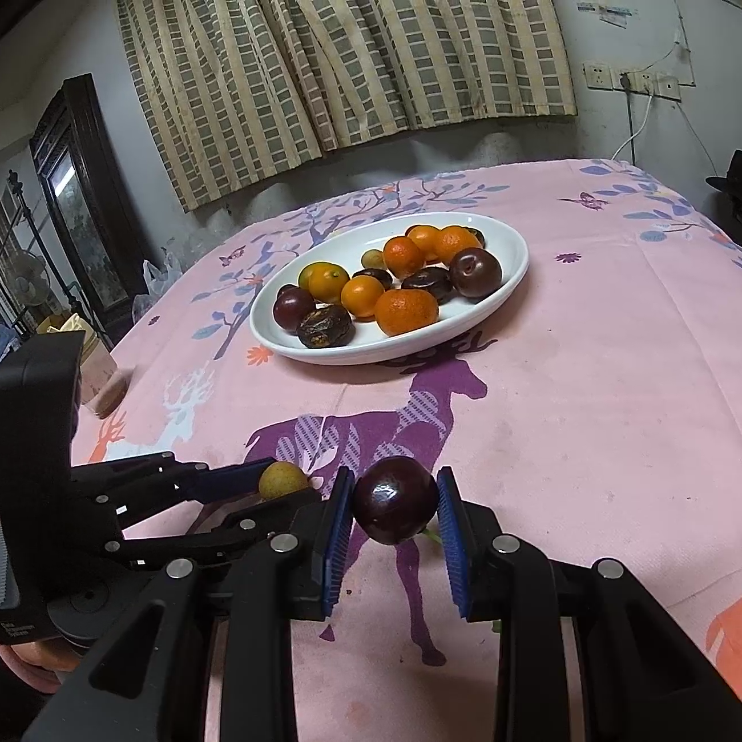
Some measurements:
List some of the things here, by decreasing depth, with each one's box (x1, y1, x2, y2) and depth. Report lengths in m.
1. clear plastic bag: [132, 249, 182, 324], 1.134 m
2. orange tangerine: [406, 225, 439, 263], 0.313 m
3. orange tangerine: [383, 236, 425, 279], 0.292 m
4. orange tangerine: [437, 225, 482, 265], 0.278 m
5. orange tangerine: [341, 275, 385, 319], 0.269 m
6. dark brown dried date: [401, 267, 454, 303], 0.263 m
7. dark brown dried date: [297, 305, 354, 349], 0.252 m
8. orange tangerine: [374, 289, 439, 336], 0.228 m
9. white oval plate: [249, 212, 529, 365], 0.210 m

